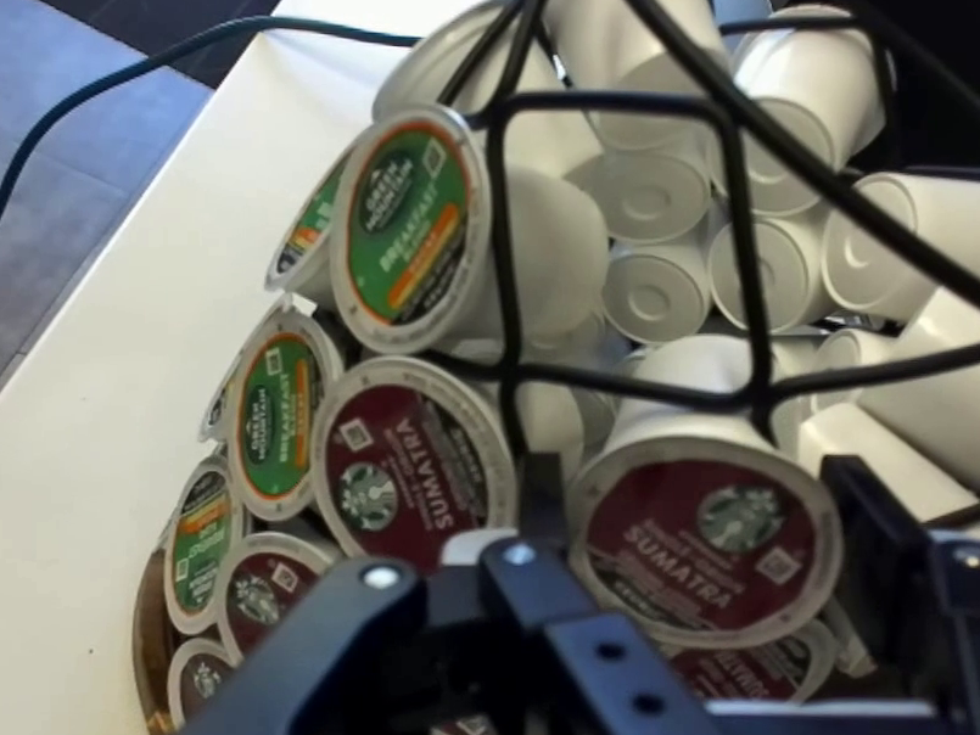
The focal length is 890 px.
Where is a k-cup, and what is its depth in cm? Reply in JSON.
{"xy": [705, 550], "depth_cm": 15.7}
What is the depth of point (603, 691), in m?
0.089
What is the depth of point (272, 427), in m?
0.215
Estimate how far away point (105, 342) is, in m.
0.378
